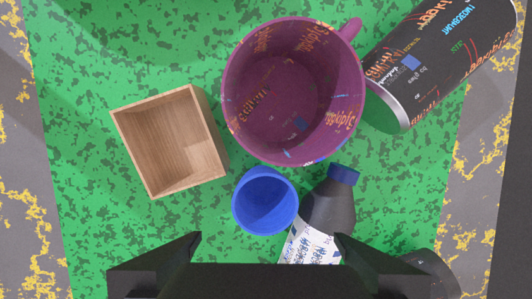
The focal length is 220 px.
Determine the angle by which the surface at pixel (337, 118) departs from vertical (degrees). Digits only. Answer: 1
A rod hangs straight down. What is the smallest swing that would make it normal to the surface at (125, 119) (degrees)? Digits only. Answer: 90
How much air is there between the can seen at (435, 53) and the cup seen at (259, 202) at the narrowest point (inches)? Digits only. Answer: 3.8
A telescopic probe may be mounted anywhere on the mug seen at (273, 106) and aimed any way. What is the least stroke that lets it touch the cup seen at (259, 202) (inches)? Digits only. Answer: 0.6
